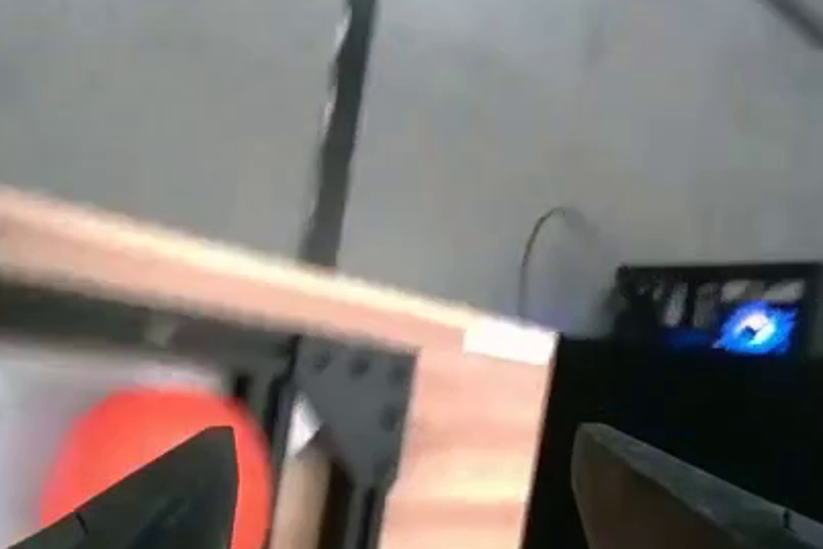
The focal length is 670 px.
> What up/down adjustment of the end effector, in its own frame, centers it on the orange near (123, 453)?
Down 38 millimetres
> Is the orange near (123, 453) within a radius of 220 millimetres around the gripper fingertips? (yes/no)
Yes
